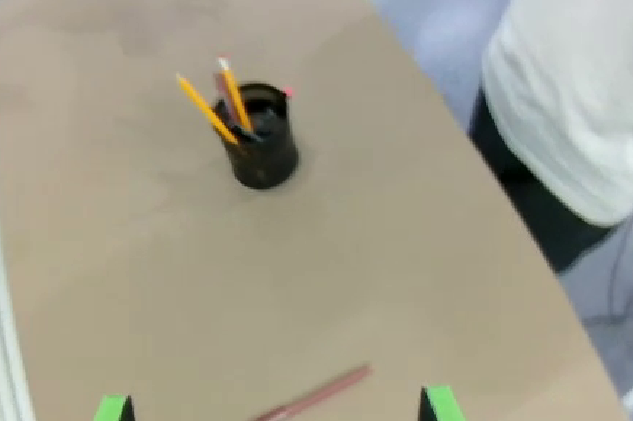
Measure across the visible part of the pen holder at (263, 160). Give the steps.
Real span: about 11.9 cm
Edges: (246, 85), (267, 187)
Apparent span = sqrt((267 - 246)^2 + (187 - 85)^2) = 104 px
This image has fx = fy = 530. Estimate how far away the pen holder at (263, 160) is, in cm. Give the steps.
Distance = focal length * real span / apparent span = 530 * 11.9 / 104 = 60.6 cm
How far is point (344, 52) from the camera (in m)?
0.68
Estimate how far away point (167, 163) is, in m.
0.65
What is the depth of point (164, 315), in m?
0.58
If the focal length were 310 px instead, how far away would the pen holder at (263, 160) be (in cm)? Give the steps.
Distance = focal length * real span / apparent span = 310 * 11.9 / 104 = 35.5 cm
